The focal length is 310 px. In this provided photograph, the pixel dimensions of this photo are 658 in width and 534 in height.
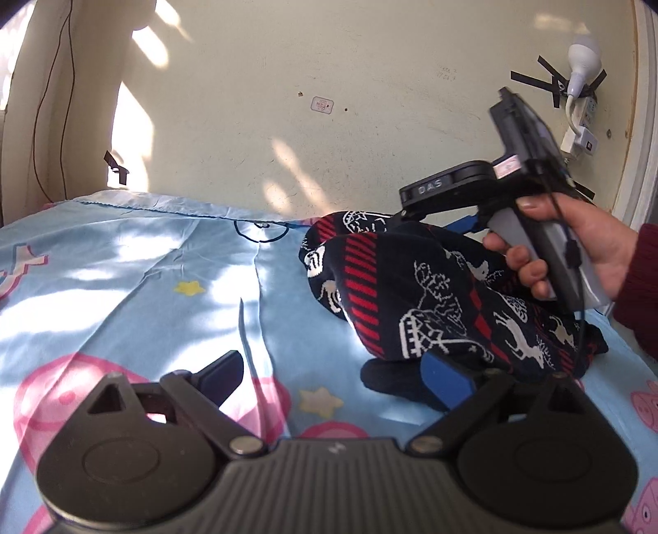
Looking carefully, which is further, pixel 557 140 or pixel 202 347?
pixel 557 140

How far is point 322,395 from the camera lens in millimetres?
195

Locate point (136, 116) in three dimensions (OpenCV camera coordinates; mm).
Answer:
(-348, -294, 392)

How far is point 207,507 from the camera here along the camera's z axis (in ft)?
0.13

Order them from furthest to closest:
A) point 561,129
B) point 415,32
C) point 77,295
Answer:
point 561,129, point 415,32, point 77,295

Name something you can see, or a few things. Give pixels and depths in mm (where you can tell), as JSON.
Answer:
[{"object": "dark patterned sweater", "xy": [432, 296]}, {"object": "blue cartoon sheet", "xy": [123, 288], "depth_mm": 228}]

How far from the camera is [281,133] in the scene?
44.0 cm

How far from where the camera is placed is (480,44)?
368 mm

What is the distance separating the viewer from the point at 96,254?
0.838 feet

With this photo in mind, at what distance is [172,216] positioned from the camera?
1.338 ft

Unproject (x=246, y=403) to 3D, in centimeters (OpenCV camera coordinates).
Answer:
(-5.4, 7.3, 17.2)

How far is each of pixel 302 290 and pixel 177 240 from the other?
16.8 centimetres

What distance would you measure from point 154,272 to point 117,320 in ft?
0.26

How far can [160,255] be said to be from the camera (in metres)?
0.29

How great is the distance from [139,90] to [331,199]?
1.331ft

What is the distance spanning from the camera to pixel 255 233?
40.6cm

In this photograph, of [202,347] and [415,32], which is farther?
[415,32]

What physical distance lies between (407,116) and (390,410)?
0.44m
